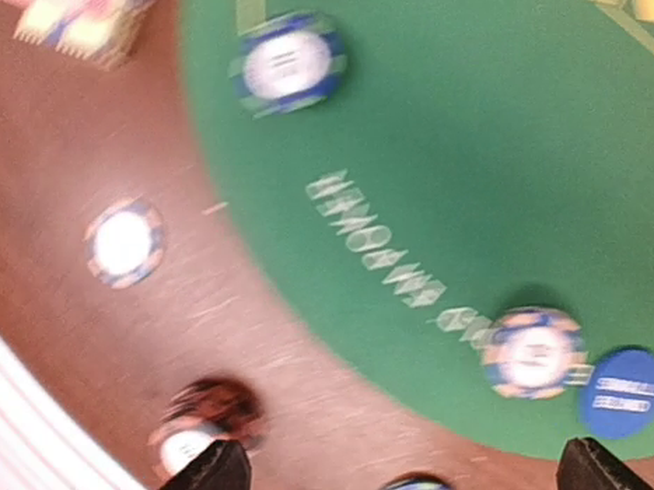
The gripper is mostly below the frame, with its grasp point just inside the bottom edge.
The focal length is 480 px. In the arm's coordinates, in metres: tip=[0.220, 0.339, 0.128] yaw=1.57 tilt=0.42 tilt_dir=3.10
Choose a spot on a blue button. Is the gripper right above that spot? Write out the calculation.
Blue button: pixel (621, 399)
Going straight down, the gripper lands at: (398, 341)
Offset right in the image: about 0.110 m
Offset up in the image: about -0.038 m
Image right, in the arm's axes = (cos(yaw), sin(yaw)) = (cos(1.57), sin(1.57)) = (0.001, 1.000)
Image up, in the arm's axes = (-sin(yaw), cos(yaw)) = (-1.000, 0.001)
Move = offset right * image right + offset up * image up = 0.110 * (0.001, 1.000) + (-0.038) * (-1.000, 0.001) = (0.038, 0.110) m
Target = tip + move = (0.220, 0.339) + (0.038, 0.110) = (0.258, 0.449) m
Distance to move = sqrt(0.038^2 + 0.110^2) = 0.116 m
Lined up (within 0.02 m)? 0.116 >= 0.02, so no
